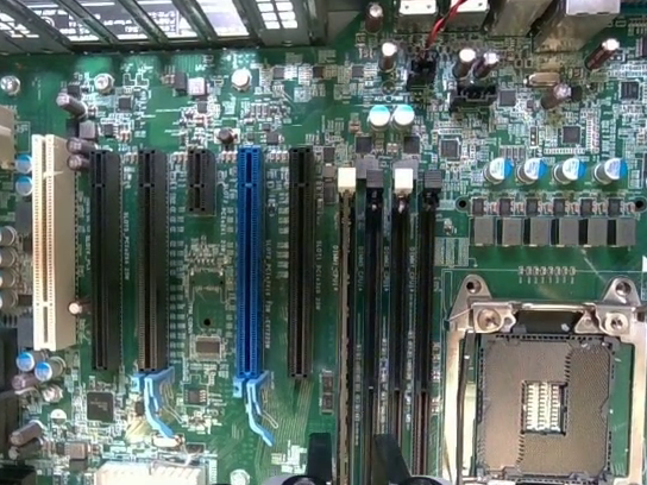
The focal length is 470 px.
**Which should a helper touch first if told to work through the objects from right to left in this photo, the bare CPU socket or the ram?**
The bare CPU socket.

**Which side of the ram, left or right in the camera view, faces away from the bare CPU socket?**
Left.

